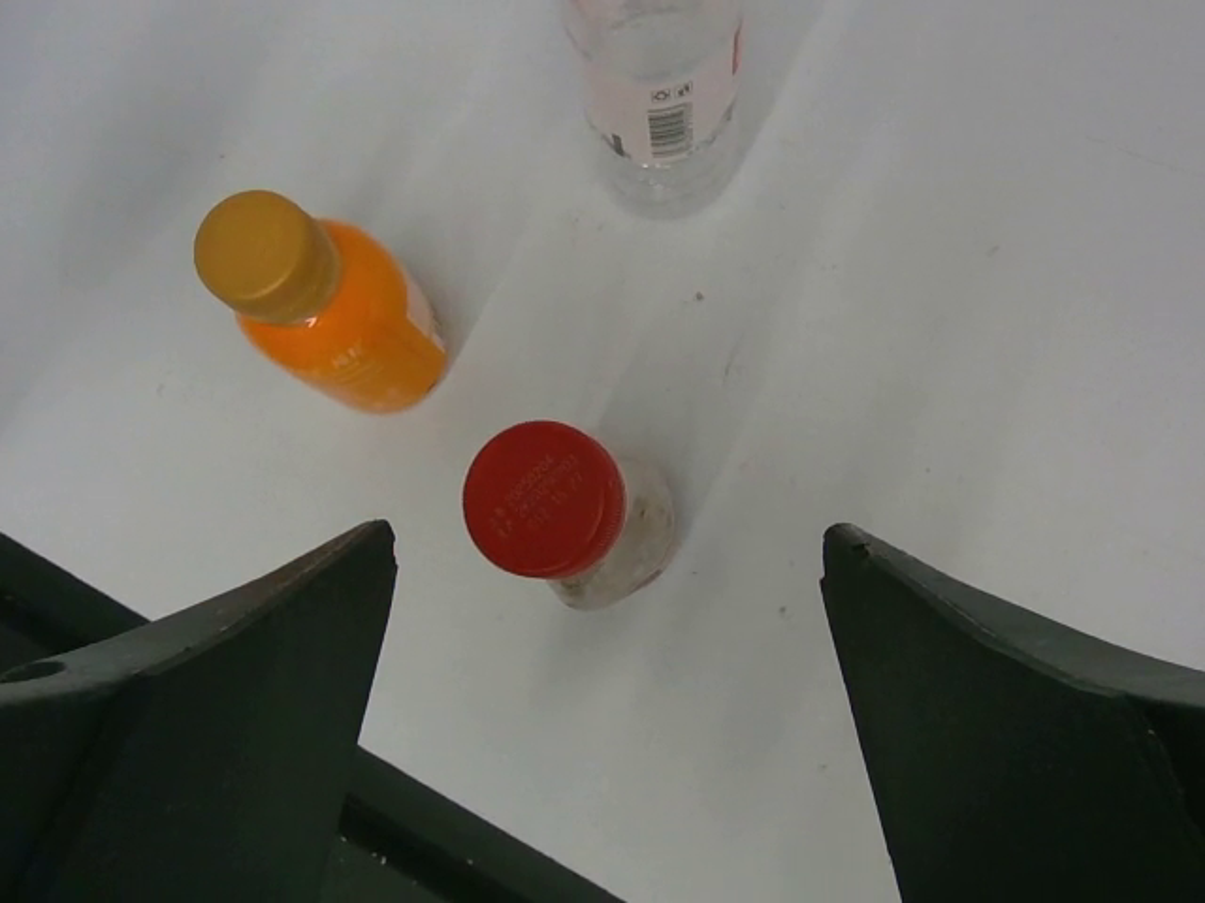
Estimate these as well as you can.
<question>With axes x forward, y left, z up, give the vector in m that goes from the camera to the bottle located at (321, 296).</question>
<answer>(0.248, 0.098, 0.054)</answer>
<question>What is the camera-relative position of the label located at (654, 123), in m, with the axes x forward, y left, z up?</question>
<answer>(0.268, -0.016, 0.122)</answer>
